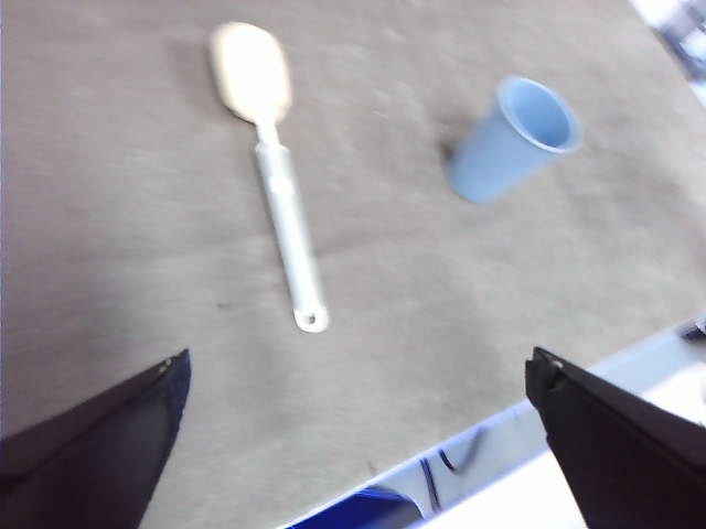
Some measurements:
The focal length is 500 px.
camera frame (x right, y down, z forward): where is the grey handle relative to the fingertip point, in cm? Answer: (-6.5, -9.1, 27.4)
Locate the cup in 3D relative to the camera. Output x, y, z in cm, where the axes are x right, y down, z forward. Answer: (12.2, -10.1, 45.2)
